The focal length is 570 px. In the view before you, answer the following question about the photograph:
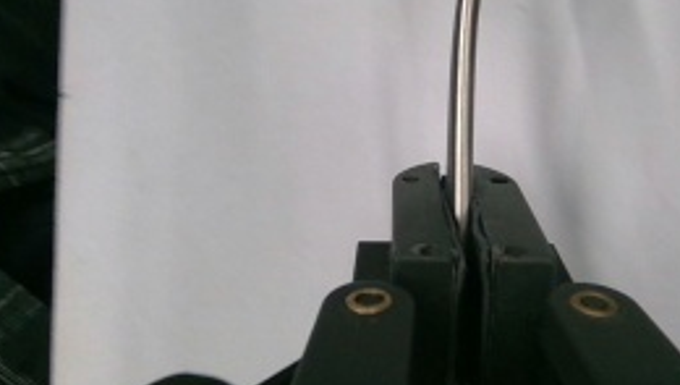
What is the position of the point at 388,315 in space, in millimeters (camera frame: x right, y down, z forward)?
(6, 15, 68)

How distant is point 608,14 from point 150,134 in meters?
0.123

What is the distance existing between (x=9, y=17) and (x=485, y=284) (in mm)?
278

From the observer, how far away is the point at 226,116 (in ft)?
0.504

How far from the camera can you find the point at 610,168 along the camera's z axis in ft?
0.407

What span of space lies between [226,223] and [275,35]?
0.173ft

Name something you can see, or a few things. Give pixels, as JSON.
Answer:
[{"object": "thin curved handle", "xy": [466, 48]}]

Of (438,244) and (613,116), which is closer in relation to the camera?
(438,244)

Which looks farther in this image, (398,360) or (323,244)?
(323,244)

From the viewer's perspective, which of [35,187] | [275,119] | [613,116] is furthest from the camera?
[35,187]

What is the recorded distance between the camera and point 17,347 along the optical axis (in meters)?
0.239

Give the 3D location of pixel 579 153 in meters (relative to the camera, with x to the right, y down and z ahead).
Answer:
(0.055, -0.009, 0.127)

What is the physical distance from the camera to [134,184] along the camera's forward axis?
6.13 inches

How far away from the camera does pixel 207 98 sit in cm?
15.6

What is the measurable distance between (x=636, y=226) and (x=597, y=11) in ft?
0.177

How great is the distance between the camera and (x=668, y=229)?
0.118 m

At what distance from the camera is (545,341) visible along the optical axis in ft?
0.221

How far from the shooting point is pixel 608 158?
0.125 metres
